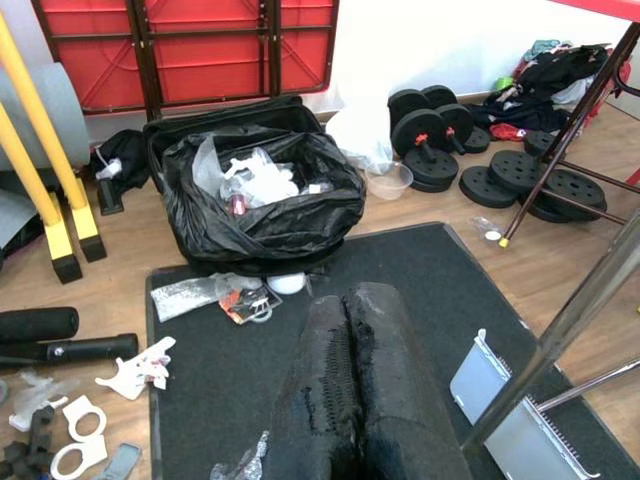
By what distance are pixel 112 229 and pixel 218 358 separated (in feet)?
1.682

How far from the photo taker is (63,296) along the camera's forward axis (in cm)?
94.8

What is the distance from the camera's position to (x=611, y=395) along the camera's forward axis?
0.892m

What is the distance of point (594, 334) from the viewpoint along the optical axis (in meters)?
1.003

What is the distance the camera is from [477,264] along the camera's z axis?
44.32 inches

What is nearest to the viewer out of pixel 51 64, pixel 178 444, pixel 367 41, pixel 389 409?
pixel 389 409

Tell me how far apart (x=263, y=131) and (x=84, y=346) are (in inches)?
25.25

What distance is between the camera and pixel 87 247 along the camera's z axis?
1.004 meters

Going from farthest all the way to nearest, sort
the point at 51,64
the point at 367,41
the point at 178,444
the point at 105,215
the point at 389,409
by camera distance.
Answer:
the point at 367,41 > the point at 105,215 > the point at 51,64 > the point at 178,444 > the point at 389,409

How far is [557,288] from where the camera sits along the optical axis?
3.585ft

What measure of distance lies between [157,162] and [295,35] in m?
0.611

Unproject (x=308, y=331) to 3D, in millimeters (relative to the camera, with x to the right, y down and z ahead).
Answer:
(-3, 19, 84)

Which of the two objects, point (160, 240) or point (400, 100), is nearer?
point (160, 240)

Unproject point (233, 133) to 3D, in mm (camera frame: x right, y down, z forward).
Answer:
(-220, -264, 1023)

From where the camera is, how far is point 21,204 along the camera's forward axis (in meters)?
1.009

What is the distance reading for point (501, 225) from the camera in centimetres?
125.6

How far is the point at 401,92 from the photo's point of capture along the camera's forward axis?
144.3cm

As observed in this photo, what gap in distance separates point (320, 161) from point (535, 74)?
3.623 ft

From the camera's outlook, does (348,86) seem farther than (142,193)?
Yes

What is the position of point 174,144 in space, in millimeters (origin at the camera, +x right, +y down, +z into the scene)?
(-360, -230, 998)

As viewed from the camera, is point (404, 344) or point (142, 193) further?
point (142, 193)

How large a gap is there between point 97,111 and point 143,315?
2.019 ft

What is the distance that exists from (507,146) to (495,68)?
0.364m
